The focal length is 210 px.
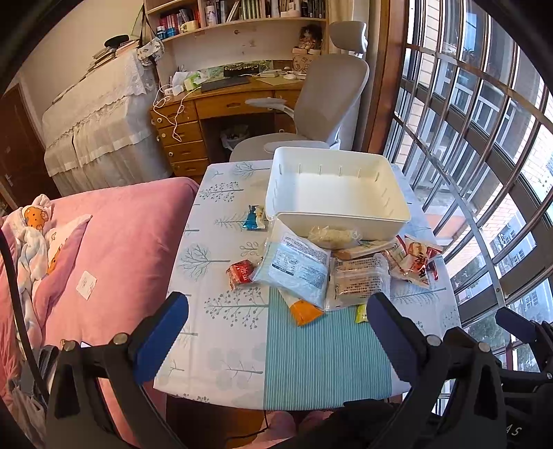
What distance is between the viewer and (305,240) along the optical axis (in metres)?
0.413

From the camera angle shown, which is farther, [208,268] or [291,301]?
[208,268]

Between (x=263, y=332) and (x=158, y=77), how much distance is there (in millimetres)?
1789

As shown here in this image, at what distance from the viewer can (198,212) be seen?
548 millimetres

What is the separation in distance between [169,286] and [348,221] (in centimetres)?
40.7

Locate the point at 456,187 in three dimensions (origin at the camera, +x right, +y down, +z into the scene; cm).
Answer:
(57.3, -15.5, 48.5)

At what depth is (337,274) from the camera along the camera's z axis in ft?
1.268

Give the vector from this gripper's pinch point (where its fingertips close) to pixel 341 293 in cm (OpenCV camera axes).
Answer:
(11.8, 6.9, 23.1)

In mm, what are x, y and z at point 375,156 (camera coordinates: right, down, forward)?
(282, -226, 531)

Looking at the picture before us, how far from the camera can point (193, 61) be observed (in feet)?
3.976

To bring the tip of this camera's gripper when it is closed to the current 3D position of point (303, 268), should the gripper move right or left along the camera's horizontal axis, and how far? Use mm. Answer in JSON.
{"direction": "right", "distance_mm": 50}

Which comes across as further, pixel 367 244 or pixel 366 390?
pixel 367 244

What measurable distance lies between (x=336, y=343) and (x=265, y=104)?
45.76 inches

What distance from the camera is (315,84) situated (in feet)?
2.703

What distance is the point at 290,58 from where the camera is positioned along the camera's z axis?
1.222 meters

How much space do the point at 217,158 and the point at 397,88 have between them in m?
1.360

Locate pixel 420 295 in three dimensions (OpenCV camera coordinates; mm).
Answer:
(316, 132, 377)

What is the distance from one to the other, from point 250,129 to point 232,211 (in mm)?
1422

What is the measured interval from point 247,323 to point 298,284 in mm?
123

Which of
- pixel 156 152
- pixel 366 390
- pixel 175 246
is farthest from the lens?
pixel 156 152

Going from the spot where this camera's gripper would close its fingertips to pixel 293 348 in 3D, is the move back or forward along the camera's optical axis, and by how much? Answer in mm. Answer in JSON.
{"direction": "forward", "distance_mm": 212}

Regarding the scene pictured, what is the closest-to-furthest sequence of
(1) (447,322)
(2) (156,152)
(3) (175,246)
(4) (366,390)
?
1. (4) (366,390)
2. (1) (447,322)
3. (3) (175,246)
4. (2) (156,152)

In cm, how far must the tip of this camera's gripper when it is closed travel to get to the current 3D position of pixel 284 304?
28.1

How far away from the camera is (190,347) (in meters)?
0.345

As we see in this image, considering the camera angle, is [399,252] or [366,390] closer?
[366,390]

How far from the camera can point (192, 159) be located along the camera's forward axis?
1.446 metres

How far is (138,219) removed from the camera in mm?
722
